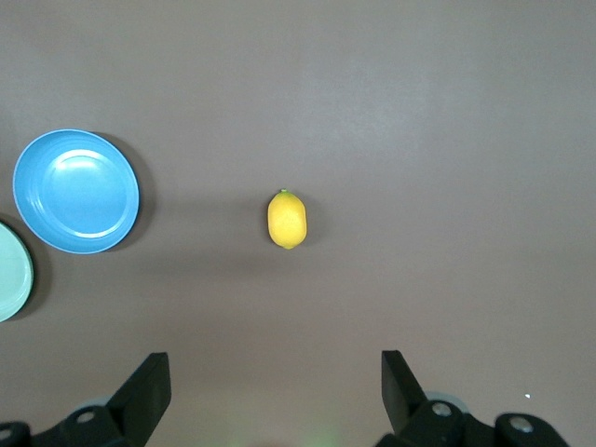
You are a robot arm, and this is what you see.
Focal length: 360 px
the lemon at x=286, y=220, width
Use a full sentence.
The lemon at x=286, y=220 measures 2.4 inches across.
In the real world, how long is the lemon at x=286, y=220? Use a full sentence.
In real life, the lemon at x=286, y=220 is about 3.6 inches long.
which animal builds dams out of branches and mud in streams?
beavers build dams like that.
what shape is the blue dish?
it's round.
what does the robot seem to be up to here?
probably moving tabletop items
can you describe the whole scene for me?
a plain grayish surface is seen from above, with a yellow lemon near the middle and a round blue dish on the left. part of a pale mint-green round item shows at the left edge. two black gripper parts reach in from the bottom.
